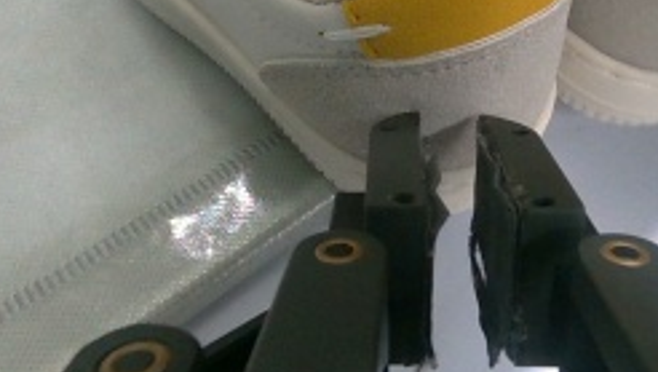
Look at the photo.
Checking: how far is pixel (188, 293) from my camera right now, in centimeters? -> 13.9 centimeters
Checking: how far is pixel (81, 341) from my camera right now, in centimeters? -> 13.6 centimeters
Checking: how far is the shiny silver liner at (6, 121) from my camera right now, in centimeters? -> 15.4 centimeters
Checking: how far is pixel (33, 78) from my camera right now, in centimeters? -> 15.9 centimeters
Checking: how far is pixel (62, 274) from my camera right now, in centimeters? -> 14.1 centimeters
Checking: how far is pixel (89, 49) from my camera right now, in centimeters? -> 16.2 centimeters
